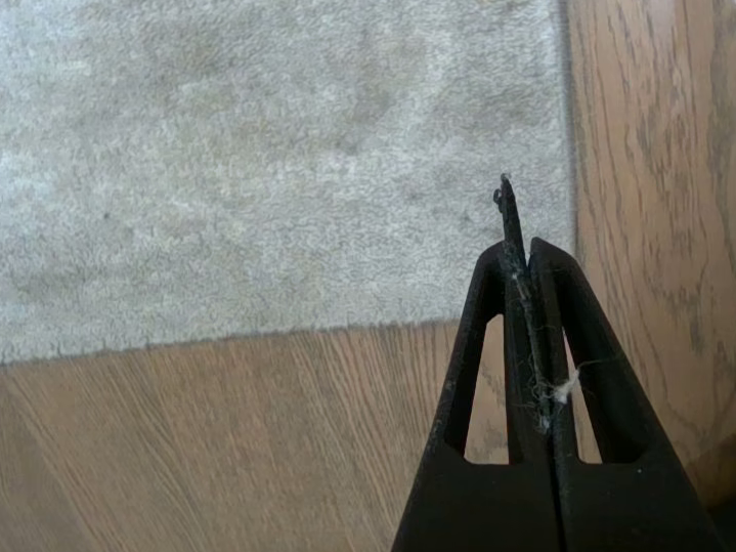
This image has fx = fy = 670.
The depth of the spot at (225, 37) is 44.4 cm.
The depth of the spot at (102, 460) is 62.5 cm.
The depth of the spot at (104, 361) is 57.8 cm.
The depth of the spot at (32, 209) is 52.5 cm.
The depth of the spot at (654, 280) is 46.5 cm.
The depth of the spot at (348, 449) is 57.1 cm.
